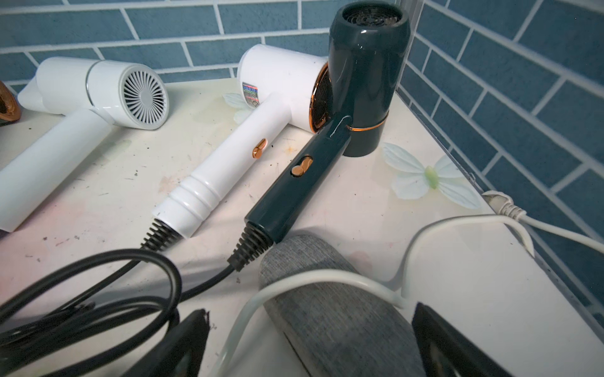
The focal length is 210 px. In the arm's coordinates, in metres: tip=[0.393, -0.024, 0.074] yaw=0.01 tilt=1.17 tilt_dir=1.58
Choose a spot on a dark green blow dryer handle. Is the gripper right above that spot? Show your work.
Dark green blow dryer handle: pixel (280, 206)
Spot straight below the gripper: (304, 328)
Error right in the image ≈ -0.017 m
Error up in the image ≈ 0.068 m
Image right, in the arm's axes = (cos(yaw), sin(yaw)) = (cos(0.01), sin(0.01)) = (1.000, 0.010)
Image up, in the arm's axes = (-sin(yaw), cos(yaw)) = (-0.010, 1.000)
Move = error right × image right + error up × image up = -0.017 × (1.000, 0.010) + 0.068 × (-0.010, 1.000) = (-0.018, 0.068) m
Goal = tip + move = (0.393, -0.024) + (-0.018, 0.068) = (0.375, 0.044) m
Distance to move = √((-0.018)² + 0.068²) = 0.070 m
Lined up (within 0.02 m)? 0.070 ≥ 0.02, so no
